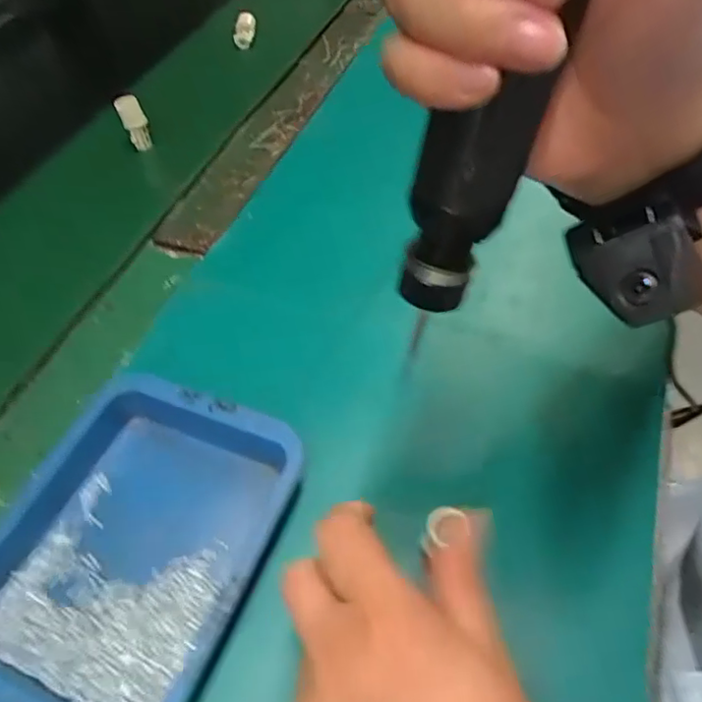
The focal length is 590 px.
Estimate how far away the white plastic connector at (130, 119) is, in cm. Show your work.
Edge pixels: (122, 95), (149, 150)
True size ≈ 5.2 cm
Size in pixels = √((149 − 122)² + (150 − 95)²) = 61 px
Distance from the camera = focal length × true size / size in pixels = 590 × 5.2 / 61 = 50.3 cm
